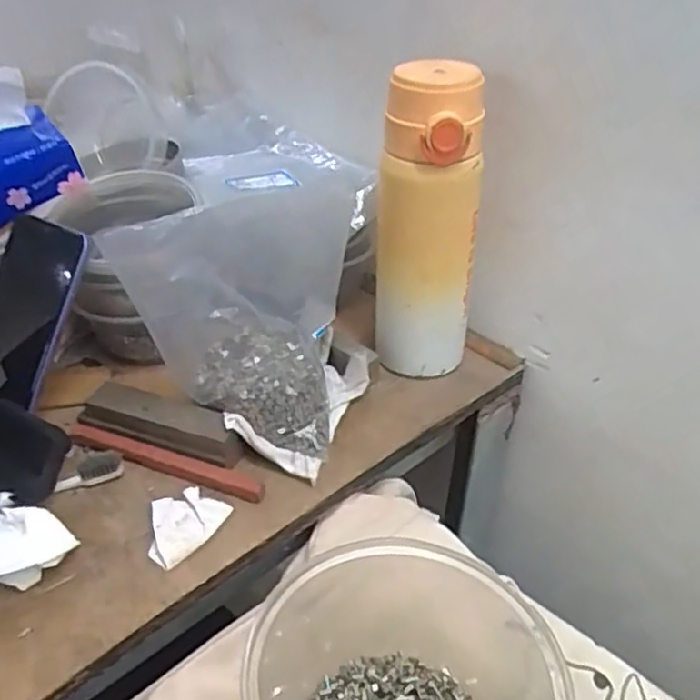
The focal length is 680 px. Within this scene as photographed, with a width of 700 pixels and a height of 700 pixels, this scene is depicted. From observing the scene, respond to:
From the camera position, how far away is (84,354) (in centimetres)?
55.4

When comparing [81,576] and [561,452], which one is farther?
[561,452]

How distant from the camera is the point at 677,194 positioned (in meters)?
0.411

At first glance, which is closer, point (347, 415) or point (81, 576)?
point (81, 576)

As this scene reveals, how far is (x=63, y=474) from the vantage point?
0.455 metres

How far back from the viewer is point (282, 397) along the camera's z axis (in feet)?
1.479

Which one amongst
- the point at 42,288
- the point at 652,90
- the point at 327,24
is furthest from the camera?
the point at 327,24

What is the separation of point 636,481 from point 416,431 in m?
0.164

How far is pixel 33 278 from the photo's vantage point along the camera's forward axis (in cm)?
53.3

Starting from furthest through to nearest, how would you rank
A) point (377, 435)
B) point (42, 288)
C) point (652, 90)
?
point (42, 288) → point (377, 435) → point (652, 90)

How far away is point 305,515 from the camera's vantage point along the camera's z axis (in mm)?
434

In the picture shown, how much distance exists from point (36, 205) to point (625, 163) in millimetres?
431

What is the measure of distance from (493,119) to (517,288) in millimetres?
131

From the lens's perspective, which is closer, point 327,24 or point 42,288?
point 42,288

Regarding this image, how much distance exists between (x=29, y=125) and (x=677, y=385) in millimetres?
518

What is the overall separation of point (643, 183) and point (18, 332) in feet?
1.650

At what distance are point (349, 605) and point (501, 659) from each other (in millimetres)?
90

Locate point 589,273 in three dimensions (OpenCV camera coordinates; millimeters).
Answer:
(168, -54, 486)

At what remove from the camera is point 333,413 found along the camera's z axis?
501 millimetres

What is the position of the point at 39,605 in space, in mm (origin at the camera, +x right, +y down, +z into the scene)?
(-175, 143, 378)

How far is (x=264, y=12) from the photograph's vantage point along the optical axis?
587mm

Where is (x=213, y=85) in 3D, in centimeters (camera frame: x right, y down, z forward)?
(-13.7, -26.5, 67.8)

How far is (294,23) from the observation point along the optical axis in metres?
0.608
